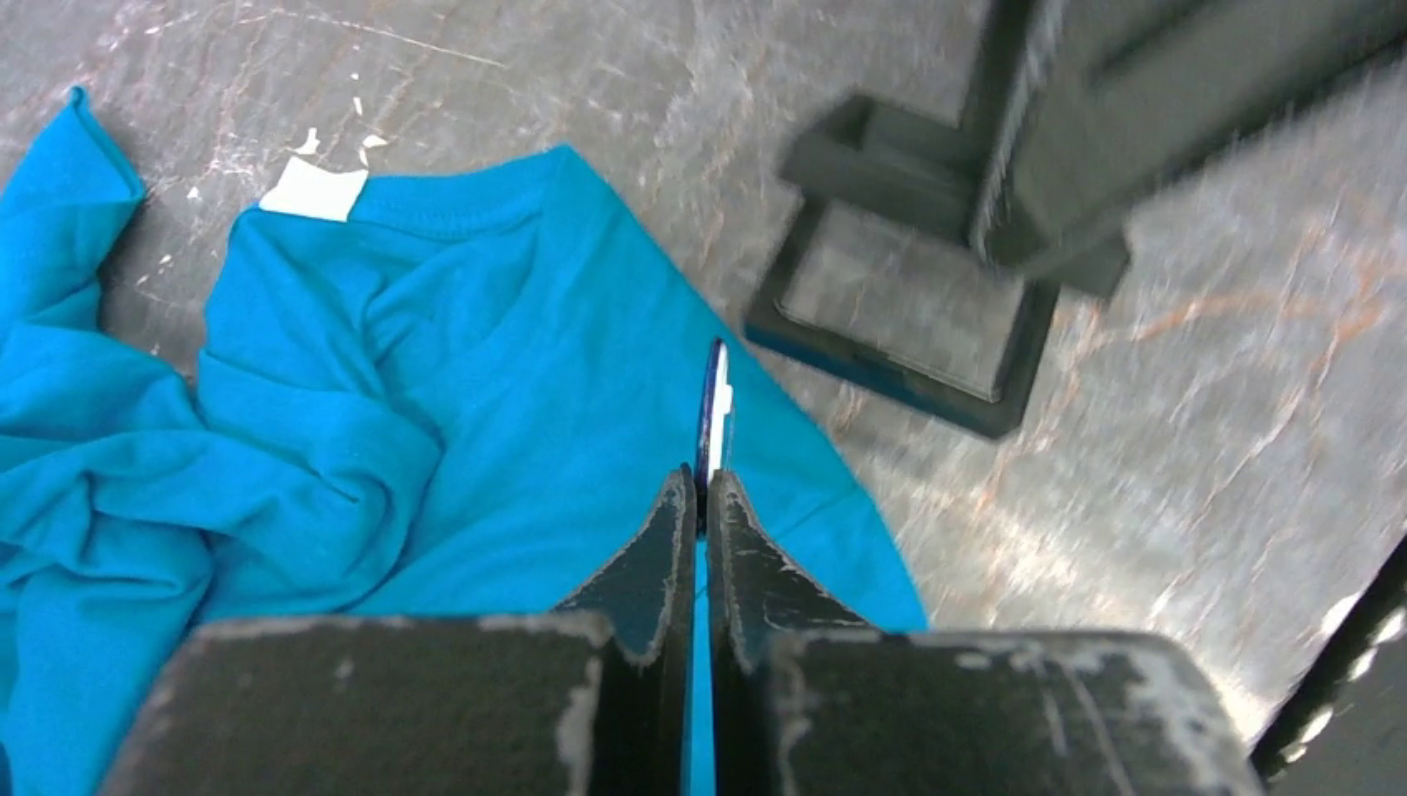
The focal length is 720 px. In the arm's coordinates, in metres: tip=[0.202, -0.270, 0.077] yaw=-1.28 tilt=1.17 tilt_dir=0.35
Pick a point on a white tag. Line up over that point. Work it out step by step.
White tag: pixel (314, 194)
Spot straight below the gripper: (735, 525)
Gap right in the picture ≈ -0.130 m
Gap up in the picture ≈ 0.103 m
Picture right, in the arm's axes = (cos(yaw), sin(yaw)) = (cos(-1.28), sin(-1.28)) = (0.287, -0.958)
Picture up, in the arm's axes = (-sin(yaw), cos(yaw)) = (0.958, 0.287)
Move = gap right × picture right + gap up × picture up = -0.130 × (0.287, -0.958) + 0.103 × (0.958, 0.287) = (0.061, 0.154) m
Target = tip + move = (0.202, -0.270) + (0.061, 0.154) = (0.263, -0.116) m
Length of the move = √(0.061² + 0.154²) = 0.166 m
Lined up before moving (within 0.02 m)? 0.166 ≥ 0.02, so no
